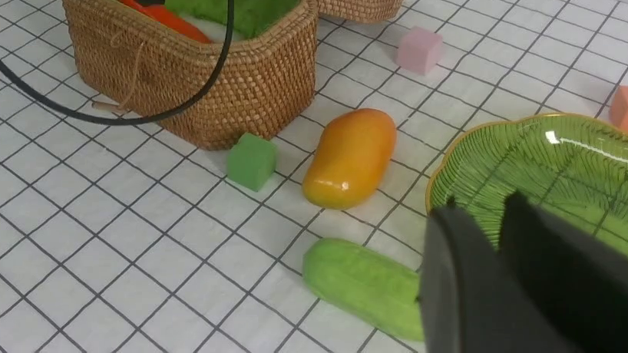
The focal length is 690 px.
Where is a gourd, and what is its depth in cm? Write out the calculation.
Location: (365, 284)
Endpoints: (354, 314), (384, 256)
Apparent size = sqrt((384 - 354)^2 + (314 - 256)^2) = 65 px
Physical size: about 5.0 cm
Depth = focal length * physical size / apparent size = 690 * 5.0 / 65 = 53.1 cm
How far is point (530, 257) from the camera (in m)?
0.095
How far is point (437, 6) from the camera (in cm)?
87.1
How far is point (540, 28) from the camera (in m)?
0.823
